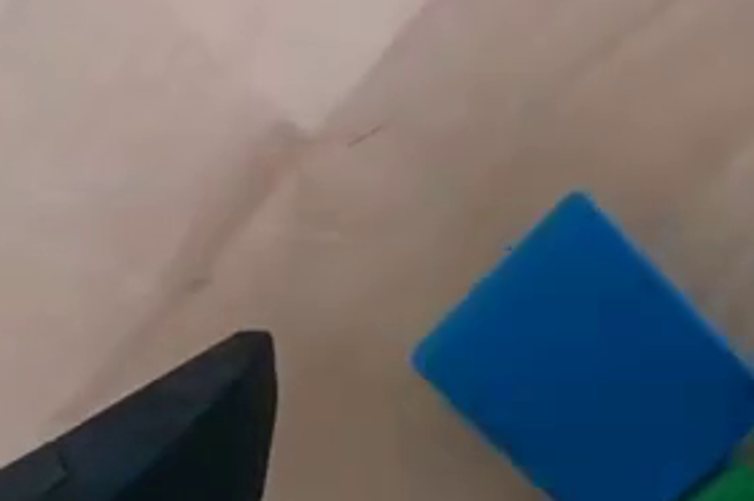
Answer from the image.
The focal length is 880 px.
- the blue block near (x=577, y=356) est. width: 1.5 inches.
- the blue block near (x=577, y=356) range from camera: 4.4 inches.
